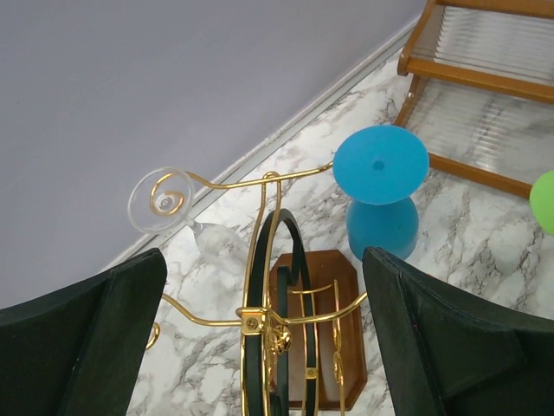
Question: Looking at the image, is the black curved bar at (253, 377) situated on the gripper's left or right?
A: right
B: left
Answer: B

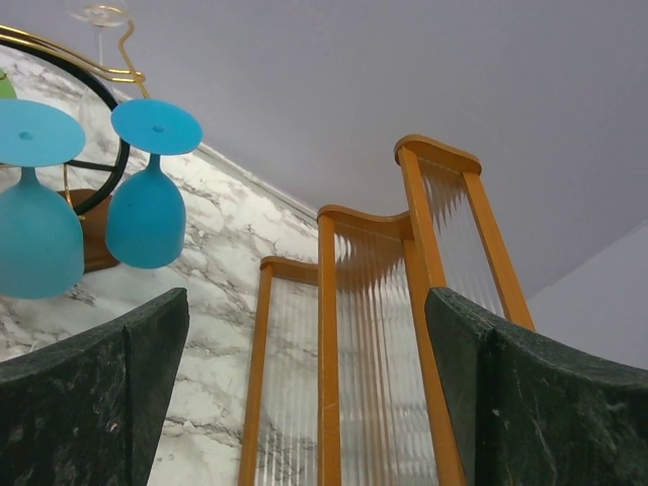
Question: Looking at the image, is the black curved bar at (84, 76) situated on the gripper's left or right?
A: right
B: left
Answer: B

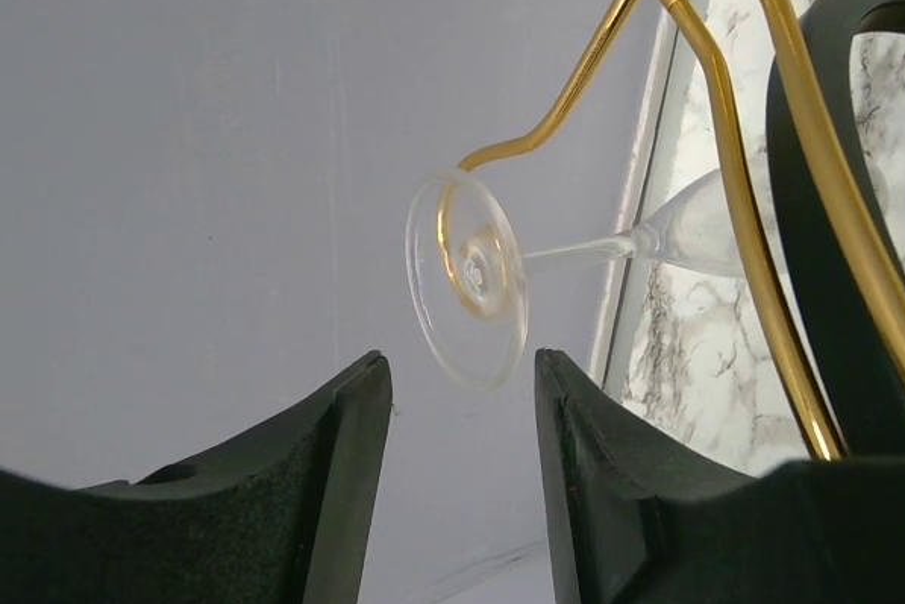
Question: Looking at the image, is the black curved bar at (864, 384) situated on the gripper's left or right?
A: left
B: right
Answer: B

